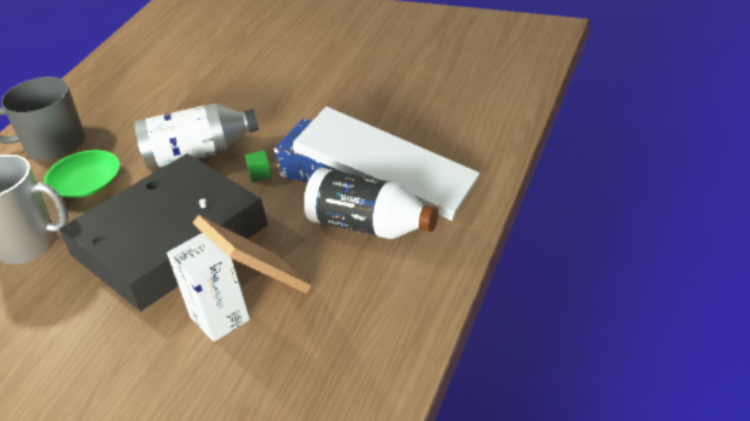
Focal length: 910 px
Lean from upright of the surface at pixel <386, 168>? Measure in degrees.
76
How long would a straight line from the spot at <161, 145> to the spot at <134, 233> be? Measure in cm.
17
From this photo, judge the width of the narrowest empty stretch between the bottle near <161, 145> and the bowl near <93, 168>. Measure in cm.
3
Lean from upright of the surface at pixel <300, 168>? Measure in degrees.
0
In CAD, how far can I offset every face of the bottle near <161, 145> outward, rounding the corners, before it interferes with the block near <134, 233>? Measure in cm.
2
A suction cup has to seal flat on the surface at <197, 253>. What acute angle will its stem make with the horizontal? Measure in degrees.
90
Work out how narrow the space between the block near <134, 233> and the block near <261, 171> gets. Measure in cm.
4
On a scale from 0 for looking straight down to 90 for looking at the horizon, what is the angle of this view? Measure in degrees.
50
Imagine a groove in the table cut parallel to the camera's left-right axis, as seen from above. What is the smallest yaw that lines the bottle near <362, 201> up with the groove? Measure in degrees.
25
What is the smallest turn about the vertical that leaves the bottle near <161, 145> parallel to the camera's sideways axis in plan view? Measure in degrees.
14
